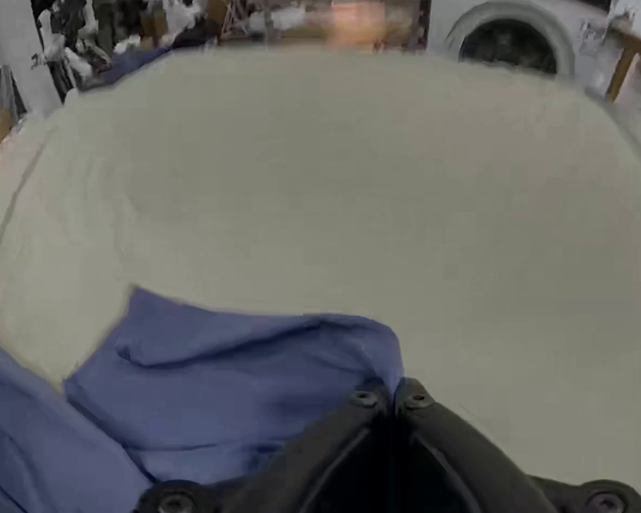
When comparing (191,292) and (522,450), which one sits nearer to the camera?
(522,450)

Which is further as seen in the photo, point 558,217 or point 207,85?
point 207,85

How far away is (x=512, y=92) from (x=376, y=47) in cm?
87.6

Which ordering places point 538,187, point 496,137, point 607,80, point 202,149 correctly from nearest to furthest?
point 538,187 < point 496,137 < point 202,149 < point 607,80

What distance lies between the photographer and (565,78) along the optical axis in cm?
67.3

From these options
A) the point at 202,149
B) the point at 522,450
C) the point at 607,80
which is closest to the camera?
the point at 522,450

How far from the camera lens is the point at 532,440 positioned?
5.03 inches

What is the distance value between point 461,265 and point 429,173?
0.11 metres

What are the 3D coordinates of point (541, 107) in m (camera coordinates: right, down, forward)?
(0.336, -0.239, 0.356)

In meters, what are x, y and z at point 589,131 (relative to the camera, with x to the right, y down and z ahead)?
(0.391, -0.191, 0.307)

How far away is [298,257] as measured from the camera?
0.769 feet

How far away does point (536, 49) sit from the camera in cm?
67.0

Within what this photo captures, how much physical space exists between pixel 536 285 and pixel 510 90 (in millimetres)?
404

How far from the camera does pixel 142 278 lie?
24.4 cm

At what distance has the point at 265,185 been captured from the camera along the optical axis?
0.29m

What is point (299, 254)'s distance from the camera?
0.773 feet

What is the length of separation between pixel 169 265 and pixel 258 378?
0.501 ft

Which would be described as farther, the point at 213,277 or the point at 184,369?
the point at 213,277

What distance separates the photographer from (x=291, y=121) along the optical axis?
0.37 m

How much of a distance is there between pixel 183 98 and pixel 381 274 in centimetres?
51.1

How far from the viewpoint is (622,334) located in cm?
14.5

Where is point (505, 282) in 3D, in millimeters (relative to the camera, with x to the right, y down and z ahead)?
(132, 20, 193)

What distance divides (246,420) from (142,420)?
63 millimetres
